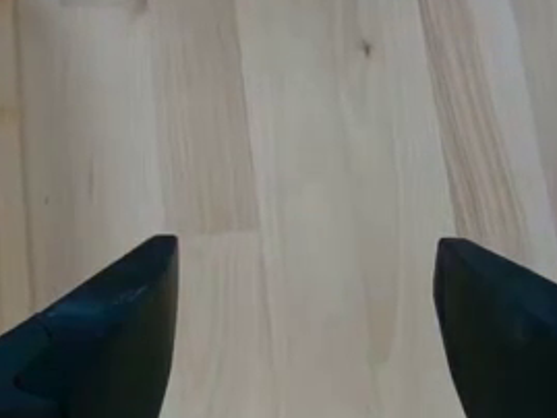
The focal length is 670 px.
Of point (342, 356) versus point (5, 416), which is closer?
point (5, 416)

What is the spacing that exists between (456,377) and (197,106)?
0.839 ft

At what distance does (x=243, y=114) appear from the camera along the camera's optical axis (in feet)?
1.10

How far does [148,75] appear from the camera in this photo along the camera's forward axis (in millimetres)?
338

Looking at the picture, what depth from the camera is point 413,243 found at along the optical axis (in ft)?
1.08

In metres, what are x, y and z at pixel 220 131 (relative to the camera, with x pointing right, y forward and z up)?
(-0.030, 0.334, 0.039)

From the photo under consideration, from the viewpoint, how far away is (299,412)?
1.049 ft

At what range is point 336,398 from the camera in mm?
321

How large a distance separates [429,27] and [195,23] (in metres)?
0.12

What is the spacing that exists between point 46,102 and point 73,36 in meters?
0.04

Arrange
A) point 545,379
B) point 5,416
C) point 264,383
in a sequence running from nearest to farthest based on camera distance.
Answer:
point 5,416, point 545,379, point 264,383

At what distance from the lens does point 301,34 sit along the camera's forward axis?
341mm

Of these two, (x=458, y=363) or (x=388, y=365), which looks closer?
(x=458, y=363)

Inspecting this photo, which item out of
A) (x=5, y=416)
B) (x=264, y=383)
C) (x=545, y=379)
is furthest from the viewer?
(x=264, y=383)

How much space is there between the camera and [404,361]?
1.061ft

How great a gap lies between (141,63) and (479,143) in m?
0.17

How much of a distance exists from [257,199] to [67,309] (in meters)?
0.26

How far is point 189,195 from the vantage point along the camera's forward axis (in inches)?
13.02

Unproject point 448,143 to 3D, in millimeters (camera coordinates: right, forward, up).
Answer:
(83, 335, 33)

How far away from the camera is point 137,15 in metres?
0.34

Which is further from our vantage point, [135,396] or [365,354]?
[365,354]

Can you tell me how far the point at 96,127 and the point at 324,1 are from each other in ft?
0.44

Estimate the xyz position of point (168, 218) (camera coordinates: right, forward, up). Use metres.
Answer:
(-0.055, 0.329, -0.004)
